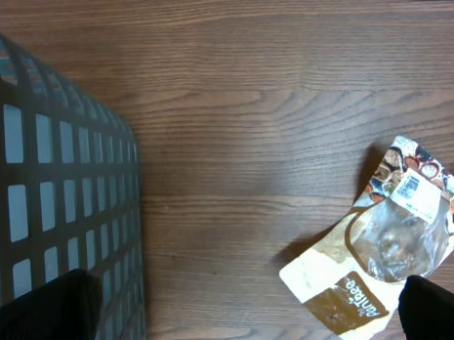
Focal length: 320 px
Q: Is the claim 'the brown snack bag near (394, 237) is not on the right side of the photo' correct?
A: No.
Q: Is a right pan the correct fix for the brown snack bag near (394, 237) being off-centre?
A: Yes.
